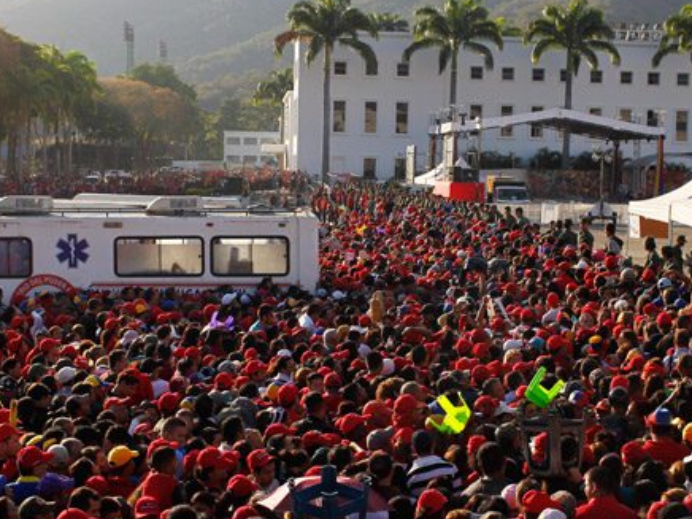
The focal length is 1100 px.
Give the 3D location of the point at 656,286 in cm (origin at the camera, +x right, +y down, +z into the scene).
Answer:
(426, 37, 1505)

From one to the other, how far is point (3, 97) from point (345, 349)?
6662 centimetres

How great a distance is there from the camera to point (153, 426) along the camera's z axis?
366 inches

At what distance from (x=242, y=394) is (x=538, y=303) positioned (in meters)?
6.35

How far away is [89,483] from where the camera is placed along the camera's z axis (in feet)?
23.9

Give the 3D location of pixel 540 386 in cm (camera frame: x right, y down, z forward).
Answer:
(136, 89, 770)

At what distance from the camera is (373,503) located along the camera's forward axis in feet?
22.6

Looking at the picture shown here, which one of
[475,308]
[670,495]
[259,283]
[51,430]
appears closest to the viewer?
[670,495]

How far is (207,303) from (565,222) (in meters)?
8.29

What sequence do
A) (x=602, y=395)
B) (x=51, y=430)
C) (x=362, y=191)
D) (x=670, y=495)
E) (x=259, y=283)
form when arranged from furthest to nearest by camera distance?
(x=362, y=191), (x=259, y=283), (x=602, y=395), (x=51, y=430), (x=670, y=495)

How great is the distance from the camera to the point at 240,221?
18617 mm

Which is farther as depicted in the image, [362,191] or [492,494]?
[362,191]

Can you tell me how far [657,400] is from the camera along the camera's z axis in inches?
352

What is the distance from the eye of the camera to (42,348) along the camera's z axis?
40.3 feet

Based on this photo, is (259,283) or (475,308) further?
(259,283)

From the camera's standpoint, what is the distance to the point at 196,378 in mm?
10914

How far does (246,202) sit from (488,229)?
6.09 meters

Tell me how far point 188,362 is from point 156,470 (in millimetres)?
3900

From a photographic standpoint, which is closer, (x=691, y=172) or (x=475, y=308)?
(x=475, y=308)

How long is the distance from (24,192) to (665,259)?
43408 millimetres

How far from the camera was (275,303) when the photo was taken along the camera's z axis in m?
16.9

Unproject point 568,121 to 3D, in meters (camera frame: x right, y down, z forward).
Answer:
(8.80, -5.45, 43.27)

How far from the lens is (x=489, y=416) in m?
8.87
